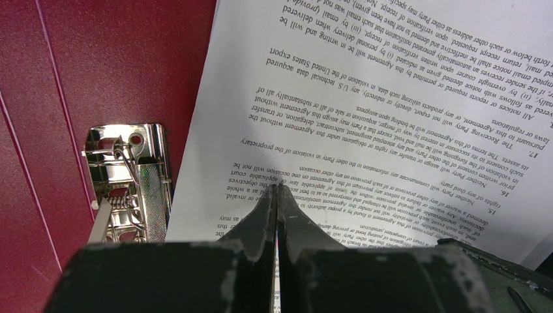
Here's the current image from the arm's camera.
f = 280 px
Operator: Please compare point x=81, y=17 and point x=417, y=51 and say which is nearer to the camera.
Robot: point x=81, y=17
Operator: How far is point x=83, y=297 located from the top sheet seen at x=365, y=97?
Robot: 0.131 metres
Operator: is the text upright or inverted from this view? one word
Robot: Inverted
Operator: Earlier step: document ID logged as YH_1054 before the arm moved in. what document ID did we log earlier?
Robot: The logged document ID was YH_1054.
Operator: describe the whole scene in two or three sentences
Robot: A white page covered in printed paragraphs fills much of the view, with its text upside down. To its left is a dark red surface with a shiny metal mechanism on it. Dark pointed gripper fingers come in from the bottom, and there's a dark object in the lower right corner.
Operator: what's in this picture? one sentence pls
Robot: A white page of printed text lies on a dark red surface beside a shiny metal clip-like fitting, with black gripper fingers at the bottom edge.
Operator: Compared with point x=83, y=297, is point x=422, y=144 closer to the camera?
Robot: no
